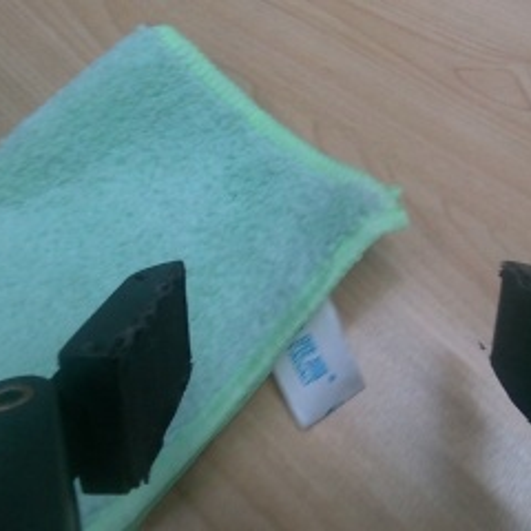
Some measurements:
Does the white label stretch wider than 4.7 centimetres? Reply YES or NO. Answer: NO
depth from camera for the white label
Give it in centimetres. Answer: about 12.9 centimetres
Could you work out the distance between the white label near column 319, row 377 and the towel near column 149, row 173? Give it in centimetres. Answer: about 8.3 centimetres
